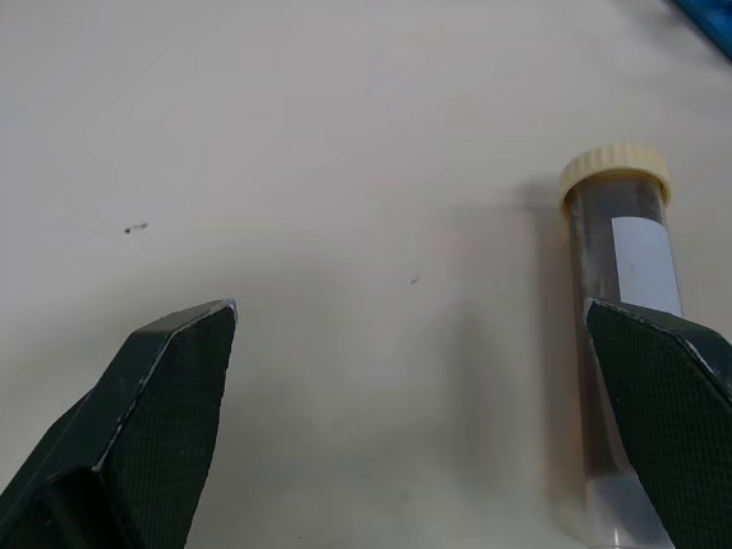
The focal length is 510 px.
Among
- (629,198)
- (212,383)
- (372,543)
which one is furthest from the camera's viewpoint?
(629,198)

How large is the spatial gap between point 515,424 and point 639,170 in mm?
84

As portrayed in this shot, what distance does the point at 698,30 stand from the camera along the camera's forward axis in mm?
232

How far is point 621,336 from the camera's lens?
0.292 feet

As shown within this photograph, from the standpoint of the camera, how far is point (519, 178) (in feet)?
0.599

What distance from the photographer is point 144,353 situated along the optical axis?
71 millimetres

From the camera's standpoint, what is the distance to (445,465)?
13.0 centimetres

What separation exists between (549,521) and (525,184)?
110mm

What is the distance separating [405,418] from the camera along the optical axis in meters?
0.138

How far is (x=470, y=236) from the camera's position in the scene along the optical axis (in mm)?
170

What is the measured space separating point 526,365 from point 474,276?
0.033m

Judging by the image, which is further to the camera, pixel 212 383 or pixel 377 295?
pixel 377 295

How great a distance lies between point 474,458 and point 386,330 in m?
0.044

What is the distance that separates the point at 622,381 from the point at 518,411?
5.1cm

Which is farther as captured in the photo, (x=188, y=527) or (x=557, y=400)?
(x=557, y=400)

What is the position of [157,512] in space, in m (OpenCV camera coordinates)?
(-0.027, 0.031, 0.066)

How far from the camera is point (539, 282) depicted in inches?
6.26

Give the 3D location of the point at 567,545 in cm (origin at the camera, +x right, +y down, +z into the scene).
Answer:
(4.7, 6.4, 11.8)

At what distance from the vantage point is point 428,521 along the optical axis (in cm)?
12.3

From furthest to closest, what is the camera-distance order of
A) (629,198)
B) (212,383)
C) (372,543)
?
(629,198) > (372,543) > (212,383)

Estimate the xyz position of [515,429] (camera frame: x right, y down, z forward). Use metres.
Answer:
(0.040, 0.041, 0.134)

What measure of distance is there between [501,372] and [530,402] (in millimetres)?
11
